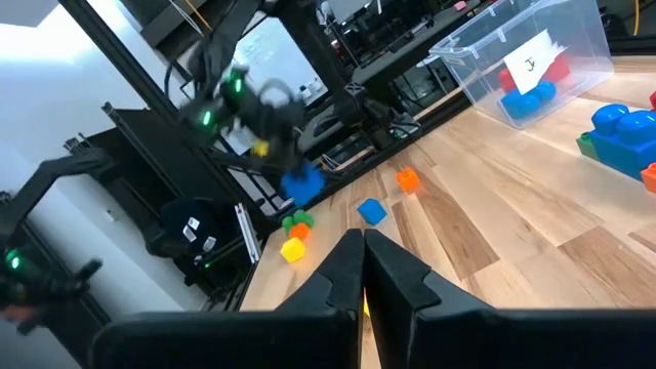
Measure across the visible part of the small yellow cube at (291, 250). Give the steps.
Actual span: about 4.5 cm
Edge pixels: (284, 258), (302, 240)
Span in the image = sqrt((302 - 284)^2 + (258 - 240)^2) = 25 px
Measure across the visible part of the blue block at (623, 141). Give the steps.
Actual span: about 6.2 cm
Edge pixels: (623, 105), (623, 172)
Span in the image = 172 - 105 = 67 px
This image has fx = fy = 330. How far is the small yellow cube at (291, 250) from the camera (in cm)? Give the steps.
Depth = focal length * actual span / span in the image = 330 * 4.5 / 25 = 59.4 cm
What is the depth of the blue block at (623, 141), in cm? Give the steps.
Depth = focal length * actual span / span in the image = 330 * 6.2 / 67 = 30.5 cm
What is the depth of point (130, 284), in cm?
250.3
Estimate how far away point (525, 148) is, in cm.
44.7
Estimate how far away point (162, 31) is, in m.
3.414
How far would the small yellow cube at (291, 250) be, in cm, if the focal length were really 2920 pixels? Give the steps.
Depth = focal length * actual span / span in the image = 2920 * 4.5 / 25 = 525.6 cm
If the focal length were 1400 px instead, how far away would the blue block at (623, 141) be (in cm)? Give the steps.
Depth = focal length * actual span / span in the image = 1400 * 6.2 / 67 = 129.6 cm
